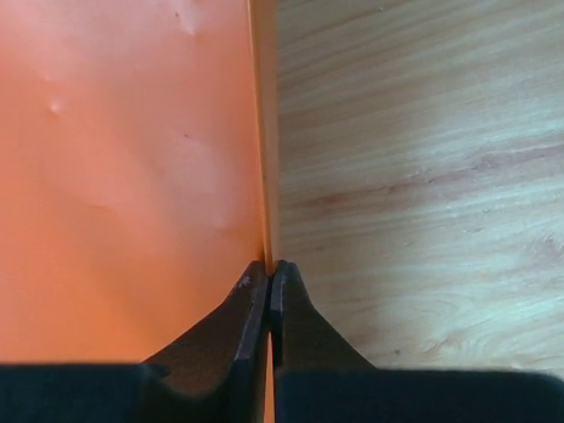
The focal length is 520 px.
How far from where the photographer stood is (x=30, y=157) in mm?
172

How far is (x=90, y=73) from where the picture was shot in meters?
0.150

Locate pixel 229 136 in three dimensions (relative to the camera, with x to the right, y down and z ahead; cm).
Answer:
(-1.5, -2.1, 14.8)

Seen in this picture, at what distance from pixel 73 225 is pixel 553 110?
0.791 ft

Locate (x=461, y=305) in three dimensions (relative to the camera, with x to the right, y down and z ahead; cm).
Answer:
(10.9, 5.7, 31.4)

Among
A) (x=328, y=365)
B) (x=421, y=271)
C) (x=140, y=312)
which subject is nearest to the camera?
(x=328, y=365)

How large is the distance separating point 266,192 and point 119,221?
0.214ft

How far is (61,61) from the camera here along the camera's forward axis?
0.151 m

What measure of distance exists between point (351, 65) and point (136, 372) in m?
0.280

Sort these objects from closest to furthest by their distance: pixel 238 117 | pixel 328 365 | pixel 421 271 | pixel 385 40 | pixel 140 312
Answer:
pixel 328 365 → pixel 238 117 → pixel 140 312 → pixel 385 40 → pixel 421 271

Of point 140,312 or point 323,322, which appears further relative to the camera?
point 140,312

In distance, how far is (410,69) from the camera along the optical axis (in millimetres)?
286

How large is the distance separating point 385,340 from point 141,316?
0.187m

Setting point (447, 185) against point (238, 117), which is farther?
point (447, 185)

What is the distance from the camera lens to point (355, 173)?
310mm

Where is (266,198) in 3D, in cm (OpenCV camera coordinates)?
(-0.4, -0.3, 13.7)

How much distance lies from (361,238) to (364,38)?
0.118m

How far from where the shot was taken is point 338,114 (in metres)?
0.304

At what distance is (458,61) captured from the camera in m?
0.278

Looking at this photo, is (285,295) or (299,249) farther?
(299,249)

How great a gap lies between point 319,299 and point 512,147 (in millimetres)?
149

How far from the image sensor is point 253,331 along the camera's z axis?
9.3cm

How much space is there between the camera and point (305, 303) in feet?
0.352
